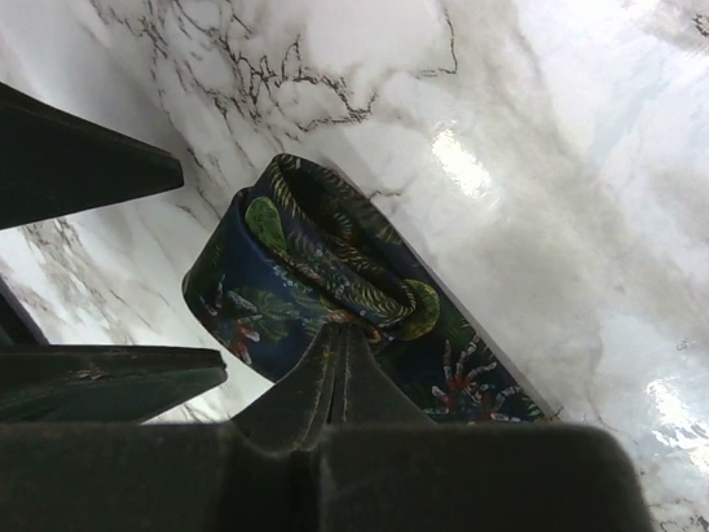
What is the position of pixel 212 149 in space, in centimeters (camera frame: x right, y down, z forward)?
(-4.8, -3.9, 17.3)

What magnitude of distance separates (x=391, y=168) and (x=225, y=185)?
0.063 meters

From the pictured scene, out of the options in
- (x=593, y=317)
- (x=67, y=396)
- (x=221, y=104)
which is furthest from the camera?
(x=221, y=104)

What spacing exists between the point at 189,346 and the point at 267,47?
0.414ft

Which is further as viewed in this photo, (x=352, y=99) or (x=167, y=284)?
(x=167, y=284)

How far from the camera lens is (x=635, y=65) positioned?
0.354 feet

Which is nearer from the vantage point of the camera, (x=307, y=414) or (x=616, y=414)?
(x=307, y=414)

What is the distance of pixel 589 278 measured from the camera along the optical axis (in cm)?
12.7

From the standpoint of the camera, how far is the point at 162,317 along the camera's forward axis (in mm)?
218

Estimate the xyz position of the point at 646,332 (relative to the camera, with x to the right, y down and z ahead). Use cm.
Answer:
(7.3, 1.6, 12.5)

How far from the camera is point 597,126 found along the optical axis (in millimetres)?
115

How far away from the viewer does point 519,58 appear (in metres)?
0.118

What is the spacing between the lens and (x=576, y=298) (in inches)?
5.15

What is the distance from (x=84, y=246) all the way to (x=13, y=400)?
0.478ft

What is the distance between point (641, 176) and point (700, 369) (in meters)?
0.050

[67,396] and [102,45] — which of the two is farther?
[102,45]

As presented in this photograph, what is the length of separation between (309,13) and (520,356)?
113 mm

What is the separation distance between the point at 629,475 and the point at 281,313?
0.119 m

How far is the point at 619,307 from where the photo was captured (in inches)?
4.97

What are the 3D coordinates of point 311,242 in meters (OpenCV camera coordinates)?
(-0.011, -0.006, 0.135)

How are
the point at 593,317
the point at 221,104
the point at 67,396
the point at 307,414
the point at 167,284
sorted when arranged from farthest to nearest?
the point at 167,284
the point at 221,104
the point at 593,317
the point at 67,396
the point at 307,414

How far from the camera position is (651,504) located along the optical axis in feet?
0.457

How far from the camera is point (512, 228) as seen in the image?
0.435ft
